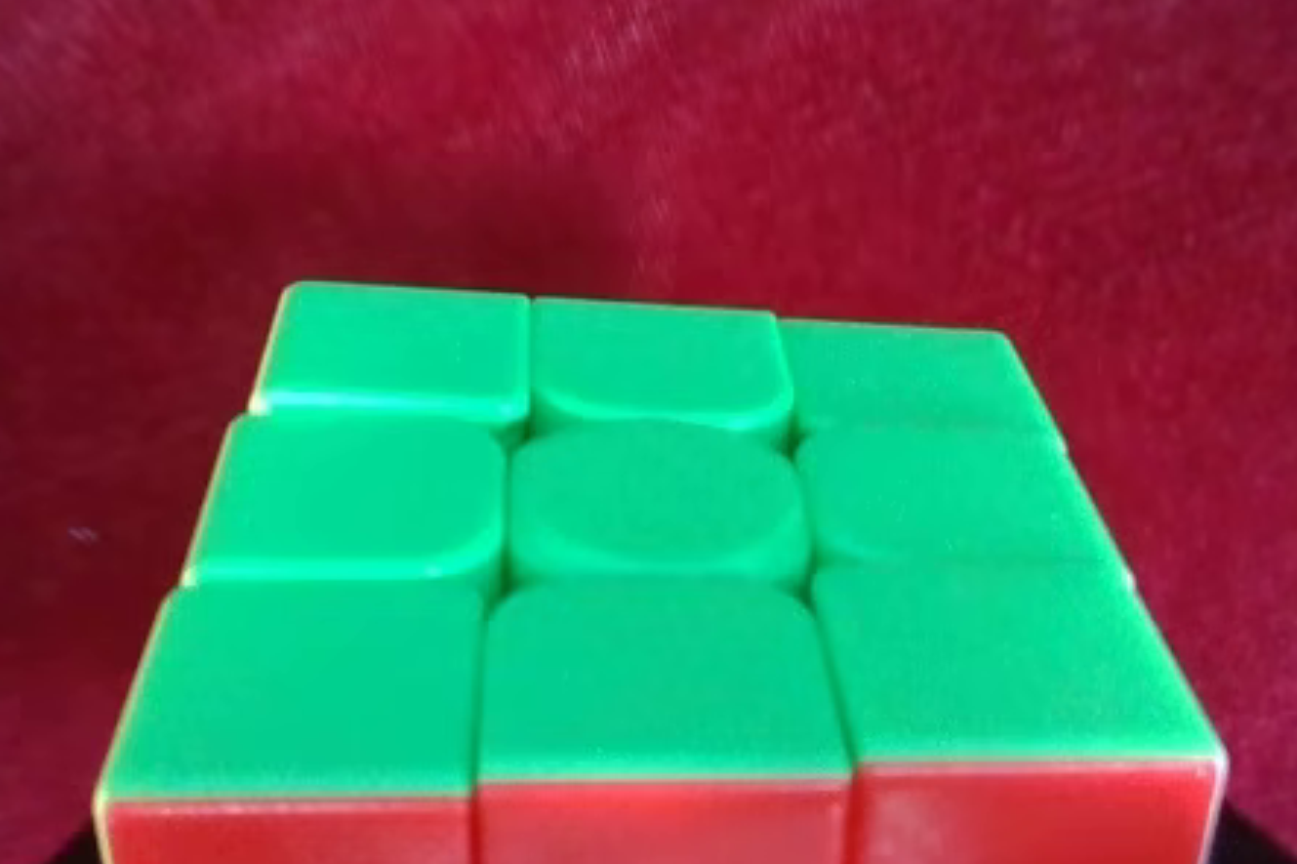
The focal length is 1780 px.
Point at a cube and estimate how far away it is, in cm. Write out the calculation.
Pixel: (663, 760)
Edge pixels: (481, 811), (844, 811)
Size in pixels = 844 - 481 = 363 px
Physical size: about 1.6 cm
Depth = focal length * physical size / size in pixels = 1780 * 1.6 / 363 = 7.8 cm
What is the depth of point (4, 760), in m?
0.212
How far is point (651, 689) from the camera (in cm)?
8.3
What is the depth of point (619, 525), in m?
0.096
